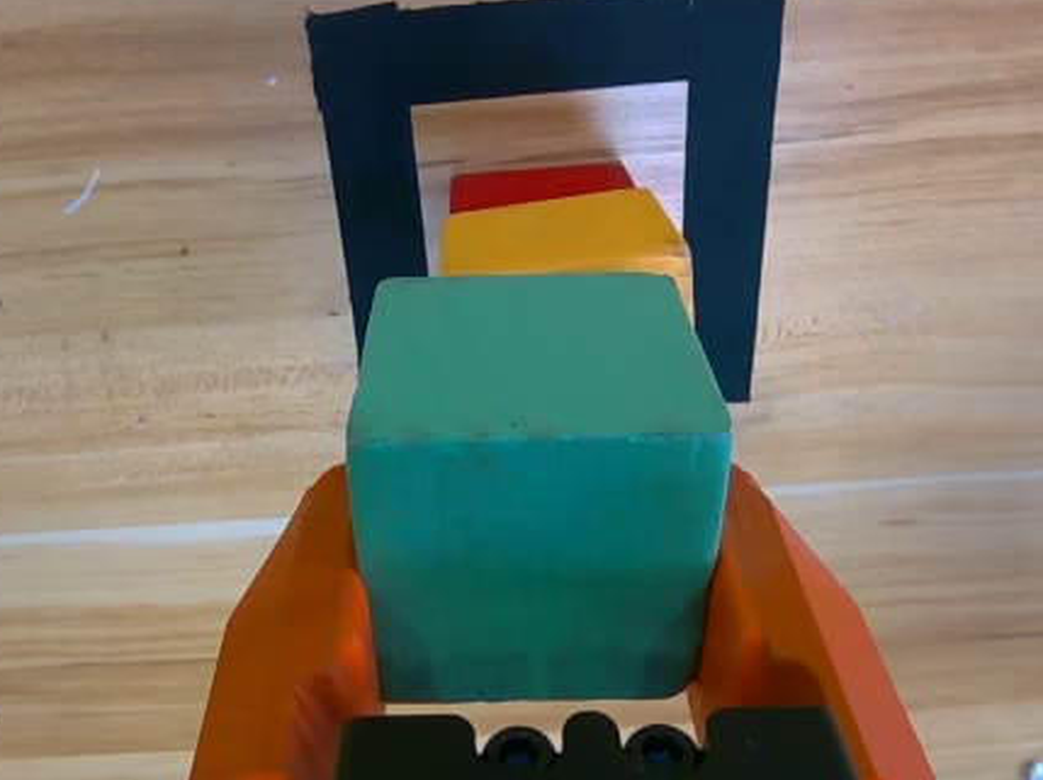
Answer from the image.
which one is more distant the green cube at (538, 482) or the yellow cube at (565, 232)
Answer:
the yellow cube
In the real world, how wide is the green cube at (538, 482) in mm?
Answer:
40 mm
